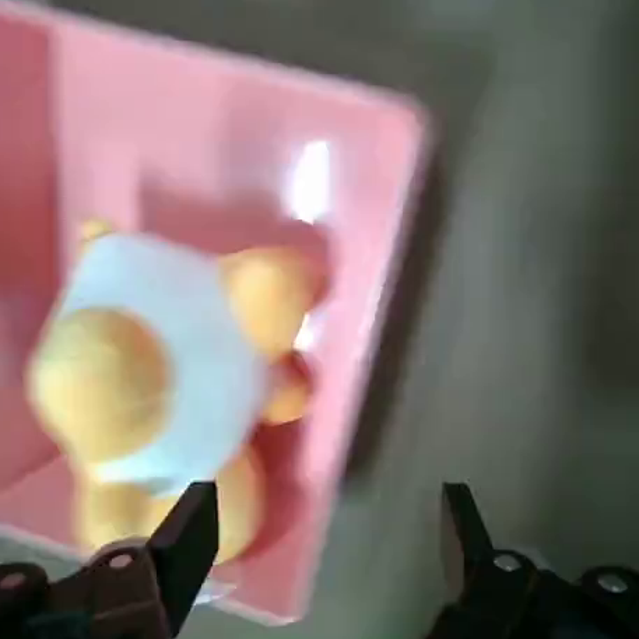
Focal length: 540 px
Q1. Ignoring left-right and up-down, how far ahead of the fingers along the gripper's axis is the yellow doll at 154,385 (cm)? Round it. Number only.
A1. 10

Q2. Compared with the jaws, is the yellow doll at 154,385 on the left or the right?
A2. left

